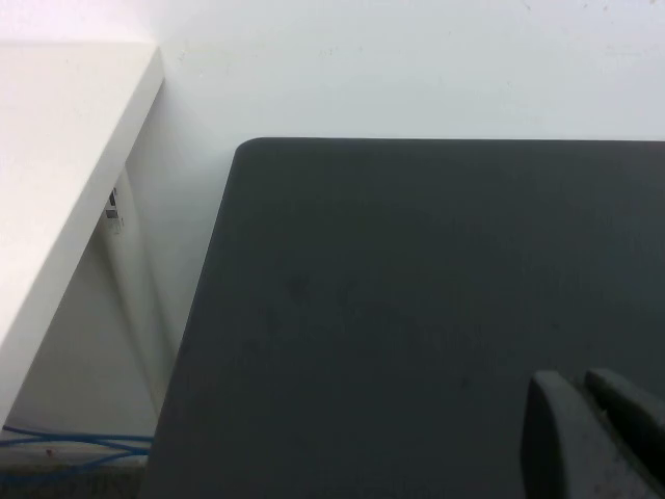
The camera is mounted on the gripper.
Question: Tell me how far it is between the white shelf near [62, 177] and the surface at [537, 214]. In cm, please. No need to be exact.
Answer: I'd say 39 cm.

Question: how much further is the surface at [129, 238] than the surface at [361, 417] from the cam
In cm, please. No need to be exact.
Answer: That's about 34 cm.

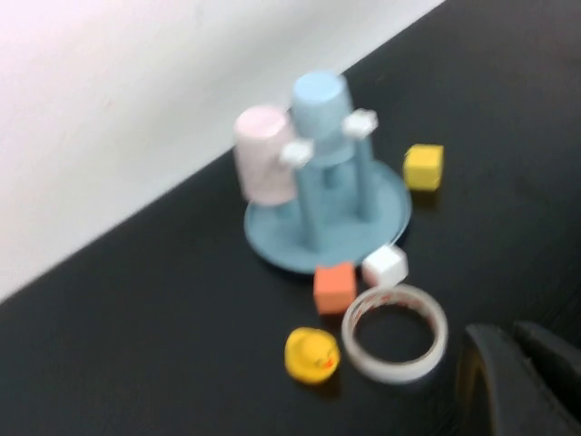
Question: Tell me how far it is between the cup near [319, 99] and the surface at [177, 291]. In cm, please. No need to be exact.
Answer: I'd say 25 cm.

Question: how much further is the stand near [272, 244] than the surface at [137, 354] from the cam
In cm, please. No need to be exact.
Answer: That's about 8 cm.

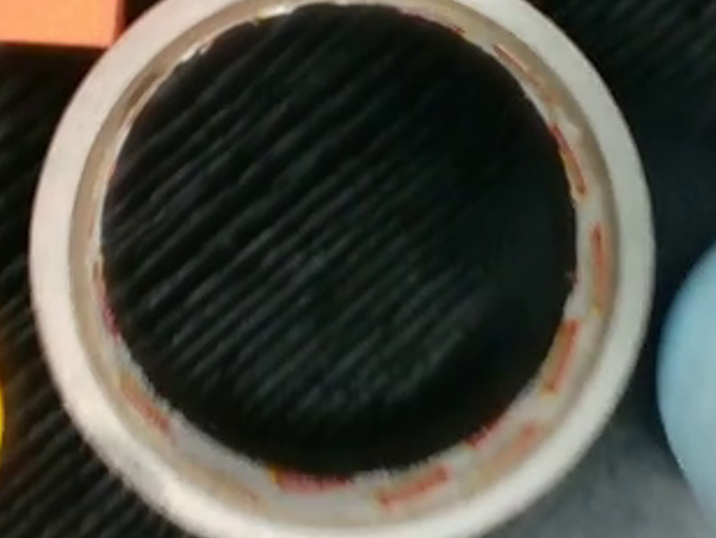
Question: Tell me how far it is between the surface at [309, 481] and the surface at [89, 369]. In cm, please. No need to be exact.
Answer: I'd say 4 cm.

